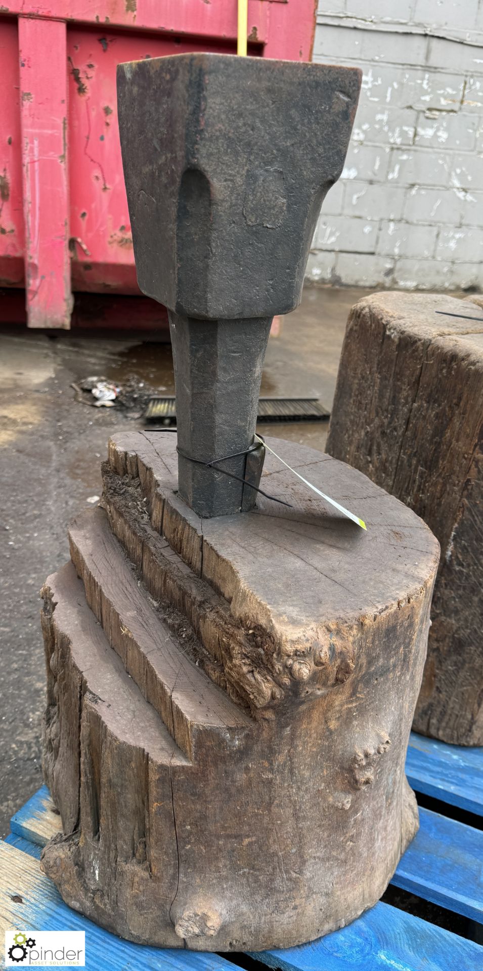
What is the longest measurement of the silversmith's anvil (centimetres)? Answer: Approximately 45.9 centimetres
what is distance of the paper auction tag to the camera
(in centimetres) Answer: Approximately 121.8 centimetres
